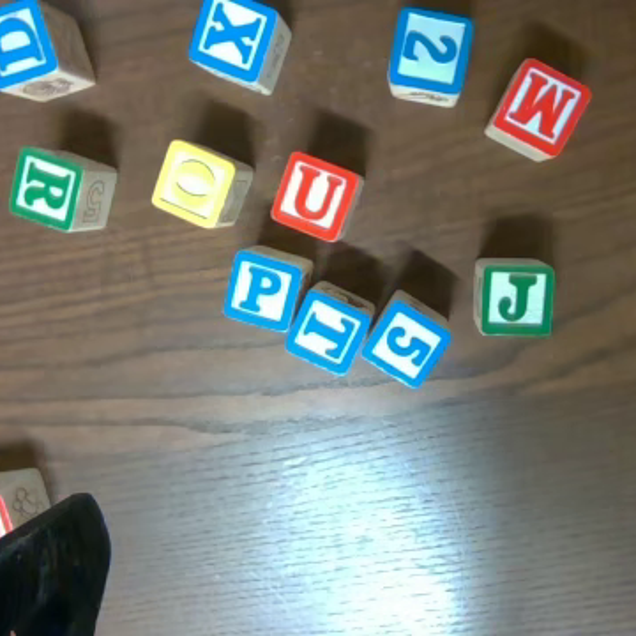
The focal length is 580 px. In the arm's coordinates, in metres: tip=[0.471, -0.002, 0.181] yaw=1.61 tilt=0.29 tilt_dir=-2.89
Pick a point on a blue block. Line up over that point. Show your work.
Blue block: pixel (408, 341)
Going straight down, the gripper lands at: (402, 343)
Offset right in the picture ≈ 0.003 m
Offset up in the picture ≈ 0.000 m
Picture right, in the arm's axes = (cos(yaw), sin(yaw)) = (cos(1.61), sin(1.61)) = (-0.039, 0.999)
Picture up, in the arm's axes = (-sin(yaw), cos(yaw)) = (-0.999, -0.039)
Move = offset right × picture right + offset up × picture up = 0.003 × (-0.039, 0.999) + 0.000 × (-0.999, -0.039) = (0.000, 0.003) m
Target = tip + move = (0.471, -0.002) + (0.000, 0.003) = (0.471, 0.001) m
Distance to move = √(0.000² + 0.003²) = 0.003 m
Lined up already (within 0.02 m)? 0.003 < 0.02, so yes
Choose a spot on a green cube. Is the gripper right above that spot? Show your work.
Green cube: pixel (514, 281)
Going straight down, the gripper lands at: (402, 343)
Offset right in the picture ≈ 0.047 m
Offset up in the picture ≈ 0.027 m
Picture right, in the arm's axes = (cos(yaw), sin(yaw)) = (cos(1.61), sin(1.61)) = (-0.039, 0.999)
Picture up, in the arm's axes = (-sin(yaw), cos(yaw)) = (-0.999, -0.039)
Move = offset right × picture right + offset up × picture up = 0.047 × (-0.039, 0.999) + 0.027 × (-0.999, -0.039) = (-0.029, 0.046) m
Target = tip + move = (0.471, -0.002) + (-0.029, 0.046) = (0.442, 0.044) m
Distance to move = √((-0.029)² + 0.046²) = 0.054 m
Lined up (within 0.02 m)? 0.054 ≥ 0.02, so no
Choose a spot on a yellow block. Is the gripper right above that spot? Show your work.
Yellow block: pixel (196, 175)
Going straight down, the gripper lands at: (402, 343)
Offset right in the picture ≈ -0.087 m
Offset up in the picture ≈ 0.071 m
Picture right, in the arm's axes = (cos(yaw), sin(yaw)) = (cos(1.61), sin(1.61)) = (-0.039, 0.999)
Picture up, in the arm's axes = (-sin(yaw), cos(yaw)) = (-0.999, -0.039)
Move = offset right × picture right + offset up × picture up = -0.087 × (-0.039, 0.999) + 0.071 × (-0.999, -0.039) = (-0.068, -0.090) m
Target = tip + move = (0.471, -0.002) + (-0.068, -0.090) = (0.403, -0.092) m
Distance to move = √((-0.068)² + (-0.090)²) = 0.113 m
Lined up (within 0.02 m)? 0.113 ≥ 0.02, so no
